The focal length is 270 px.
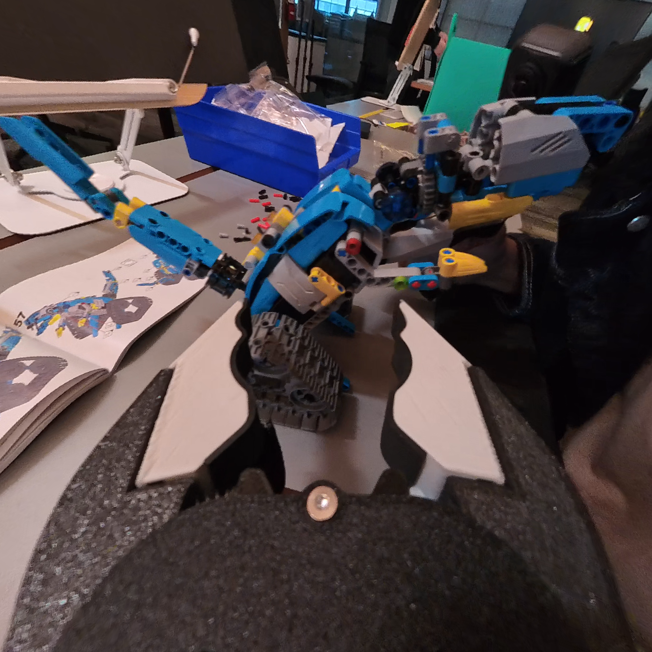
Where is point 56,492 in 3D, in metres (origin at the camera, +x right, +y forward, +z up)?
(-0.163, 0.166, -0.101)

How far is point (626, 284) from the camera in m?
0.189

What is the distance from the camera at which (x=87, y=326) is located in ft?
0.759

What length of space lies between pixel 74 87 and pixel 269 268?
306 mm

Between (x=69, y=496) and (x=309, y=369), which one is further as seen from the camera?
(x=309, y=369)

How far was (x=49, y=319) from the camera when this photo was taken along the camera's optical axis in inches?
9.10

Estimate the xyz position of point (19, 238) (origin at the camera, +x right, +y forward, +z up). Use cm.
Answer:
(-34.8, 31.1, 9.9)

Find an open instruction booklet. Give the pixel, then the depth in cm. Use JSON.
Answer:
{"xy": [88, 317], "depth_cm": 23.7}

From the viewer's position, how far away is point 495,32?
491.3 centimetres

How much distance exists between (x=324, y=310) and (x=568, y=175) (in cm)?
14.6

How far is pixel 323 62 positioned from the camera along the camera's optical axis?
4.451m

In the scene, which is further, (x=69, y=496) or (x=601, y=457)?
(x=601, y=457)

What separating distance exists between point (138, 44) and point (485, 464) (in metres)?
0.493

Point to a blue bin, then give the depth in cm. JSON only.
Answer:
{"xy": [254, 141], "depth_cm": 45.5}

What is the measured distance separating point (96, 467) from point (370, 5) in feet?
24.837

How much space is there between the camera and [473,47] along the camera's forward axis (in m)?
0.965

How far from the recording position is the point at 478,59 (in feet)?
3.201

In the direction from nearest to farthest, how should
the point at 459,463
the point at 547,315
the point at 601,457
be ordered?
1. the point at 459,463
2. the point at 601,457
3. the point at 547,315

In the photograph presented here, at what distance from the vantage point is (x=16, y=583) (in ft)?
0.455

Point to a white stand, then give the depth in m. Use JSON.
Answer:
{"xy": [153, 185], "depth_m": 0.433}
